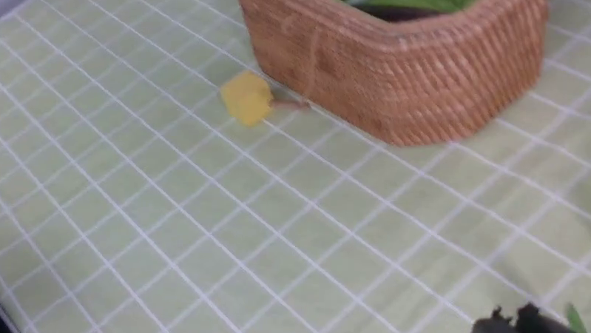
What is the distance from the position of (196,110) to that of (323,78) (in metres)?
0.160

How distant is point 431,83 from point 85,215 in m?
0.342

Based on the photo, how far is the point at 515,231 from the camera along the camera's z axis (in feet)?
1.672

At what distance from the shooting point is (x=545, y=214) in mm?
515

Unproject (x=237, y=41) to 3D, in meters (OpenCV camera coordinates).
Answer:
(-0.065, -0.139, 0.755)

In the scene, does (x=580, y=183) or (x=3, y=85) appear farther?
(x=3, y=85)

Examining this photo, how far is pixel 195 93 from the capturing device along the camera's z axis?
71.2cm

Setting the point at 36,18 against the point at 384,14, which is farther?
the point at 36,18

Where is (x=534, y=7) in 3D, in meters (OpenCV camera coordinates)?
(0.178, -0.118, 0.525)

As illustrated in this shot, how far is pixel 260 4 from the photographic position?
0.599 meters

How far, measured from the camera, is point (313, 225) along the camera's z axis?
0.558 metres

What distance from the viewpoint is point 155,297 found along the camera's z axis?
547 mm

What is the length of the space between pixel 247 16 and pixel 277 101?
0.285 feet

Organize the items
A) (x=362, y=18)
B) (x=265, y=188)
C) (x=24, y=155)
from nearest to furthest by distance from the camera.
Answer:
(x=362, y=18), (x=265, y=188), (x=24, y=155)

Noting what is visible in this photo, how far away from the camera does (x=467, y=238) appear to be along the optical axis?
51.6 centimetres

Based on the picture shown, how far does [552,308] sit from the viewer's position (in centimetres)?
46.4

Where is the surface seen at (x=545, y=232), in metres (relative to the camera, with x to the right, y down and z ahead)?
(0.182, 0.049, 0.504)

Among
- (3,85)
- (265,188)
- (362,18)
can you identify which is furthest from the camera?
(3,85)

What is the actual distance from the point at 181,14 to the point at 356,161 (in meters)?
0.349

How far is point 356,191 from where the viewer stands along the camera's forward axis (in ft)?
1.874

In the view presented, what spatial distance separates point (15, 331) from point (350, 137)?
0.341 meters

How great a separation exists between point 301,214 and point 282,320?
10.1 centimetres
